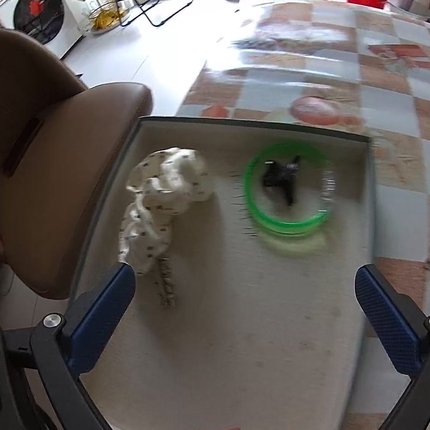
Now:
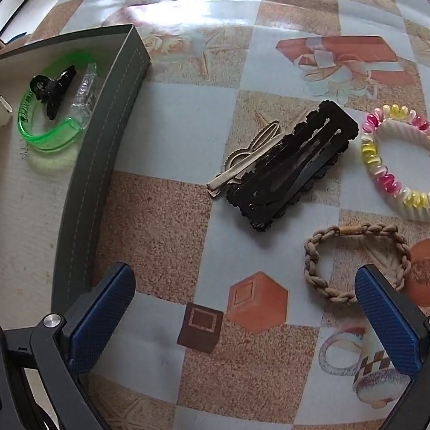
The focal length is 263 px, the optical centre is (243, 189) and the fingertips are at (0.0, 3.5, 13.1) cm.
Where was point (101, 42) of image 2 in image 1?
[331, 142]
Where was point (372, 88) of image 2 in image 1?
out of view
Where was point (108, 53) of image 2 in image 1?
[338, 153]
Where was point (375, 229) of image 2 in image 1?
out of view
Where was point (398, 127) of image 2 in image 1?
out of view
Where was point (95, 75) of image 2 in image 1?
[334, 172]
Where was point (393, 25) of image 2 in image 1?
out of view
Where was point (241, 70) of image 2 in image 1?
[425, 178]
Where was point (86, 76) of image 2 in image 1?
[328, 173]
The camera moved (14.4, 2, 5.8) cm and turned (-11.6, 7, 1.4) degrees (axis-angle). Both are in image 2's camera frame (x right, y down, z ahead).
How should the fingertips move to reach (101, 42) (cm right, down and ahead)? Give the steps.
Match in image 1: (331, 142)
Lens distortion: too large to triangulate
Estimated depth ≈ 14.1 cm
Right of the camera ≈ -9.8 cm
Down from the camera ≈ -10.1 cm
Offset = (right, down, depth) - fingertips = (-9.8, -10.1, 14.1) - (0.0, 3.5, 13.1) = (-9.8, -13.6, 1.0) cm
Between the fingers? no
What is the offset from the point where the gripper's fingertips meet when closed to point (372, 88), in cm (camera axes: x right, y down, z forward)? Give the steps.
Match in image 1: out of view, so can't triangulate
Estimated depth ≈ 15.2 cm
Right of the camera ≈ 8.6 cm
Down from the camera ≈ -6.7 cm
Offset = (right, down, depth) - fingertips = (8.6, -6.7, 15.2) - (0.0, 3.5, 13.1) = (8.6, -10.2, 2.1) cm
Between the fingers? no
